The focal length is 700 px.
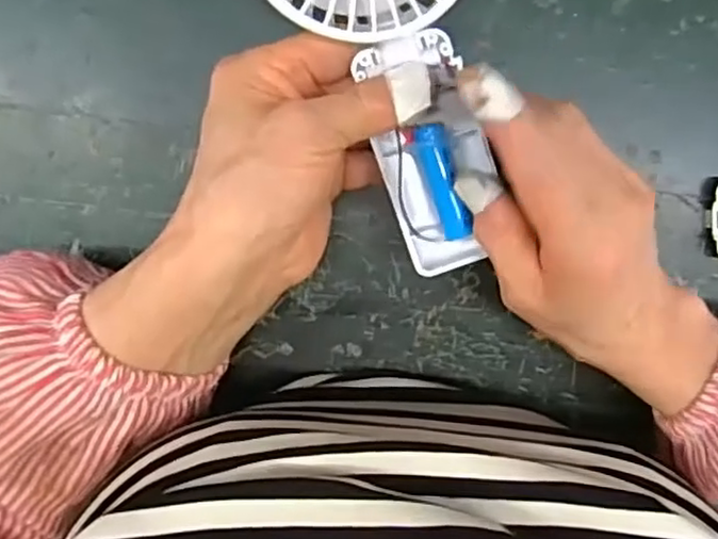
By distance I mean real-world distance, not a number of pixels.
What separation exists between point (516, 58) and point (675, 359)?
155mm

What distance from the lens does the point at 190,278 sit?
254mm

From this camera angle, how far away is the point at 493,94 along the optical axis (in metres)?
0.230

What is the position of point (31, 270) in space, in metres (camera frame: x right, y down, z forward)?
(-0.122, 0.000, 0.291)

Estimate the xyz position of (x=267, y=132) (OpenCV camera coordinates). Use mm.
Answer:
(-28, -46, 245)

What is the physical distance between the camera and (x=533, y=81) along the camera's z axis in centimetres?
32.1

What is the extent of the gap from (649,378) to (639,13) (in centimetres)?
17.3

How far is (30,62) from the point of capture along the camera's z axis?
0.335 m

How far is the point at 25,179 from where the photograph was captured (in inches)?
13.47

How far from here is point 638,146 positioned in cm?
32.8

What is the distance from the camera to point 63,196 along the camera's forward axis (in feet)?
1.125

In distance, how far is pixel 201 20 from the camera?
33.1 cm

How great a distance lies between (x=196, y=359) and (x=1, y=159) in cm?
14.0

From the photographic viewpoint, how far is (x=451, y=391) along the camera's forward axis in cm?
34.9

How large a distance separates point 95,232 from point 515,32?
21.6 cm

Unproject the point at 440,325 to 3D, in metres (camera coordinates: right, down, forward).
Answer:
(0.043, 0.028, 0.344)

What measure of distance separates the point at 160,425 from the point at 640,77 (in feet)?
0.863
